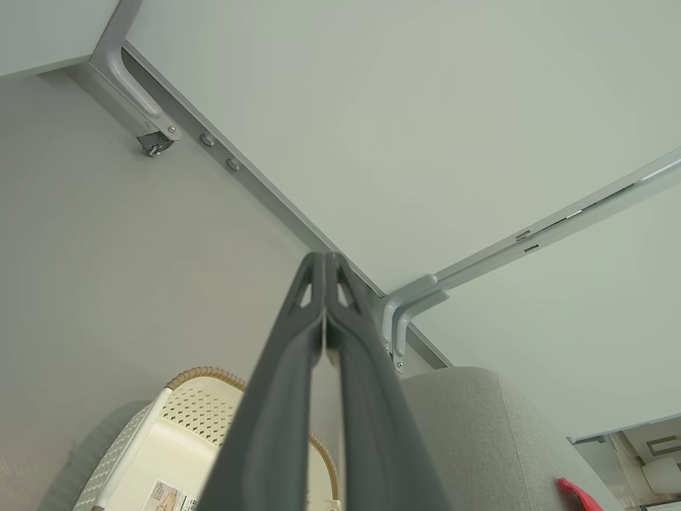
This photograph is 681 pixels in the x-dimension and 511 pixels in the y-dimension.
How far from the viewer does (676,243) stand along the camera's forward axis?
84.9 centimetres

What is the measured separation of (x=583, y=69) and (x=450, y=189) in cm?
32.6

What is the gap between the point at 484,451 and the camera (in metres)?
0.586

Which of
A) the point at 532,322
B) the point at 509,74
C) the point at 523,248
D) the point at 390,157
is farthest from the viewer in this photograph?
the point at 532,322

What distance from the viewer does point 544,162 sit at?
2.511ft

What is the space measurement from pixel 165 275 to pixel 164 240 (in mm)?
74

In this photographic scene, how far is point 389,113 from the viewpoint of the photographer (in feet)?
2.384

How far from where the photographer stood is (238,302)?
0.698 m

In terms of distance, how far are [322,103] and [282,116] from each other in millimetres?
93

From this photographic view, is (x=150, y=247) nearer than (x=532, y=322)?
Yes

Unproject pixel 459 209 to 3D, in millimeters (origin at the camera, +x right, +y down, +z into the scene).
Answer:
(287, -112, 855)

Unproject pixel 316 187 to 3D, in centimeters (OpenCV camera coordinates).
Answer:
(-5.7, -16.9, 85.0)

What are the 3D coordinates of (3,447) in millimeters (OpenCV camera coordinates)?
(-371, 214, 344)

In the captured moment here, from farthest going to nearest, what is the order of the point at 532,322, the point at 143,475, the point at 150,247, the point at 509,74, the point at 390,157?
the point at 532,322 > the point at 390,157 > the point at 509,74 > the point at 150,247 > the point at 143,475

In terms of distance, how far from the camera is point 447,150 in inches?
30.17

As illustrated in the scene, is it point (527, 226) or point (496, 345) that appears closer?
point (527, 226)

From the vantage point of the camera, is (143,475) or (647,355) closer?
(143,475)

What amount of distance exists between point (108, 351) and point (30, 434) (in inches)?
5.10

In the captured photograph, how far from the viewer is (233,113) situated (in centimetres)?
75.2

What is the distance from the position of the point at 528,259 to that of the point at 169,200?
0.873 m

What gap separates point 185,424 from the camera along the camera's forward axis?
1.572 feet

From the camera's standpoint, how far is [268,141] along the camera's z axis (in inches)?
30.96

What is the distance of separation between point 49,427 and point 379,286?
0.808 meters
